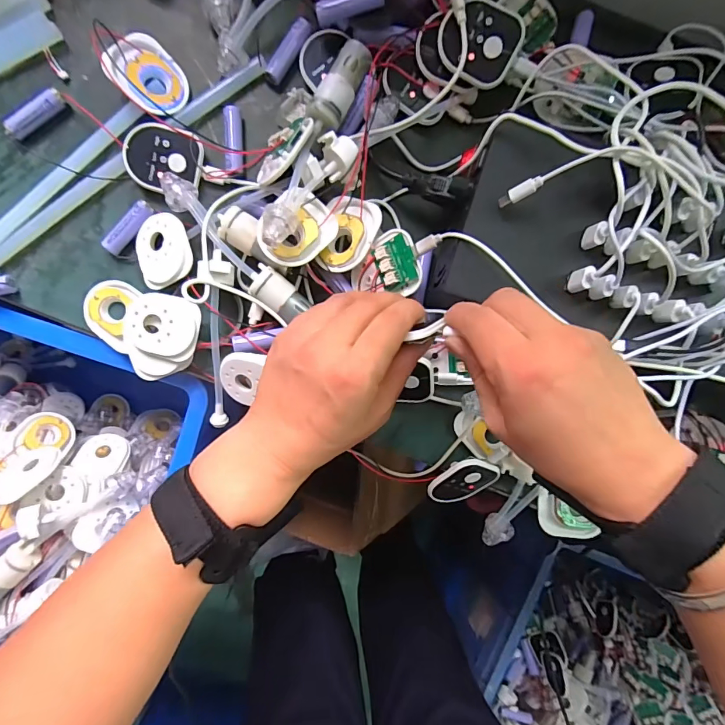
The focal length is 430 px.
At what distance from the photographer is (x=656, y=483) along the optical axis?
0.593 ft

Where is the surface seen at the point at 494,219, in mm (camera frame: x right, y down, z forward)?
(85, -93, 282)

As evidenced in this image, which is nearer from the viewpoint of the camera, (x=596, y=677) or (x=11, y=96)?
(x=11, y=96)

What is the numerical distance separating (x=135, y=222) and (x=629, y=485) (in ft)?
1.213

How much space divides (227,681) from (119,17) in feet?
4.012

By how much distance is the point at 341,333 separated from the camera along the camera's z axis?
0.221m

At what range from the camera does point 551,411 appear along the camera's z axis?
0.183 meters

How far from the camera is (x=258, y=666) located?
621mm

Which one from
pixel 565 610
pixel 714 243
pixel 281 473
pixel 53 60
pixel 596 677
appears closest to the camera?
pixel 281 473

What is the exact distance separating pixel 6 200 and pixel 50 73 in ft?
0.347

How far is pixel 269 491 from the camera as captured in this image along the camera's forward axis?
0.742 ft

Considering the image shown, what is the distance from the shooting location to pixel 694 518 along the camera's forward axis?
0.561 feet

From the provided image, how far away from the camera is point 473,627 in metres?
0.787

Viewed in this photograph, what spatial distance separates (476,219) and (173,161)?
0.777 ft

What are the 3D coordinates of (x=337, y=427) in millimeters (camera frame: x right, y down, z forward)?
(-13, 34, 219)

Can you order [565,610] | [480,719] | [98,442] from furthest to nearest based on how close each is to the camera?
1. [565,610]
2. [480,719]
3. [98,442]

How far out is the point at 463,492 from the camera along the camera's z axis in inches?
14.14

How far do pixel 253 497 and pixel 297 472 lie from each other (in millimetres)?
26

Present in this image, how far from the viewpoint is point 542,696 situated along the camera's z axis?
692 mm

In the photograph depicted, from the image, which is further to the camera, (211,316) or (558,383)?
(211,316)

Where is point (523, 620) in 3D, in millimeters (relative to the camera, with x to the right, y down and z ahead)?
(246, 397, 655)

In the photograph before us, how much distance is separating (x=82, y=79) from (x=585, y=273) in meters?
0.407

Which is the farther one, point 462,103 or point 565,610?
point 565,610
